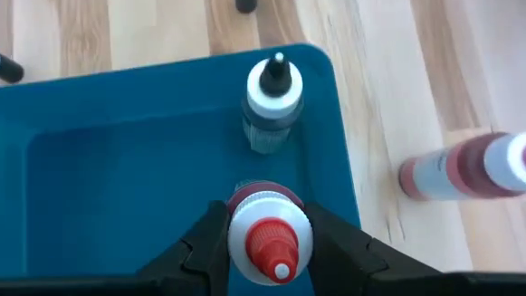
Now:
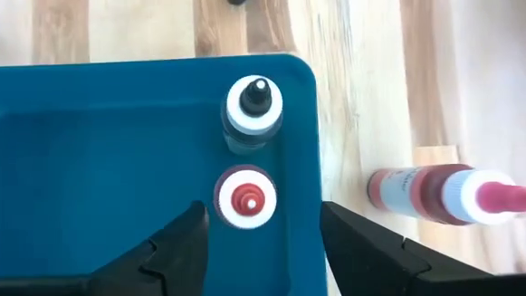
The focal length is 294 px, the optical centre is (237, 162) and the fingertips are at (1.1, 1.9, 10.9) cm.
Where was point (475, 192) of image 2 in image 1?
[520, 156]
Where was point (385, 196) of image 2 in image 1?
[419, 182]
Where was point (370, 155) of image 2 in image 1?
[398, 144]
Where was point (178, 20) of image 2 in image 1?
[193, 32]
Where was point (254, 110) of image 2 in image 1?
[275, 88]
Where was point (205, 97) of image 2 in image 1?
[224, 101]
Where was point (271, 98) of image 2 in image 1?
[290, 75]
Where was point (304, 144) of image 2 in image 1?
[328, 131]
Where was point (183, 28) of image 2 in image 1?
[198, 39]
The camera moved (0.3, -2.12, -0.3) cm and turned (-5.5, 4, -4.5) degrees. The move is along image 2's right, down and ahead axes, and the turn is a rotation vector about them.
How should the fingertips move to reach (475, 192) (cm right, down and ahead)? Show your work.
Match in image 1: (520, 156)
Lens distortion: small
With the camera's turn undone = (520, 156) rotated by (5.5, -4, 4.5) degrees = (484, 149)
Shift in y = 149 - 192 = -43 px
Pixels from centre = 149 - 162 = -13 px
Depth = (focal length * move down - pixels from centre * move ahead) / shift = (294 * (-2.12) - (-13) * (-0.3)) / (-43) = (-623.28 - 3.9) / (-43) = -627.18 / (-43) = 14.6 cm
Right of the camera ~ 12.0 cm
Down from the camera ~ 1.5 cm
Offset = (right, down, depth) - fingertips = (12.0, 1.5, 14.6) - (1.1, 1.9, 10.9) = (10.9, -0.4, 3.7) cm
Is that point where the fingertips would close? no
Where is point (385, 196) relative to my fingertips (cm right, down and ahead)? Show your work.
Match in image 1: (419, 182)
Lens distortion: small
With the camera's turn undone = (419, 182) rotated by (5.5, -4, 4.5) degrees = (390, 166)
Shift in y = 166 - 196 = -30 px
Pixels from centre = 166 - 162 = 4 px
Depth = (focal length * move down - pixels from centre * move ahead) / shift = (294 * (-2.12) - 4 * (-0.3)) / (-30) = (-623.28 - (-1.2)) / (-30) = -622.08 / (-30) = 20.7 cm
Right of the camera = (x - centre x) * depth / focal length = (385 - 237) * 20.7 / 294 = 10.4 cm
Down from the camera = (y - centre y) * depth / focal length = (196 - 162) * 20.7 / 294 = 2.4 cm
Offset = (right, down, depth) - fingertips = (10.4, 2.4, 20.7) - (1.1, 1.9, 10.9) = (9.3, 0.5, 9.8) cm
Is that point where the fingertips would close? no
